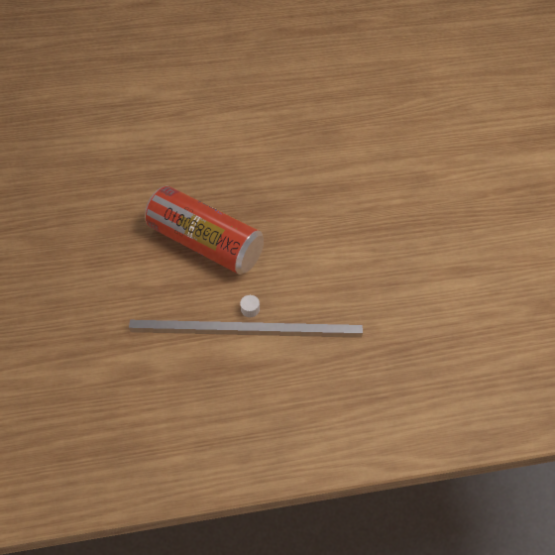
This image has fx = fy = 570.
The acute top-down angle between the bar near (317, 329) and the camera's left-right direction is 2 degrees.
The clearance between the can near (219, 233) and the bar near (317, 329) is 6 centimetres.
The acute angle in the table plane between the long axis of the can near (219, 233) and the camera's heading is 58 degrees.
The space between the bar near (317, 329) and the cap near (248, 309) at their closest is 1 centimetre.
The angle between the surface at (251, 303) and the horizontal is 1 degree.
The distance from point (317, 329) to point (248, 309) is 8 centimetres.
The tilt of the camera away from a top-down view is 34 degrees.
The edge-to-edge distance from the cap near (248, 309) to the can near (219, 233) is 3 centimetres.
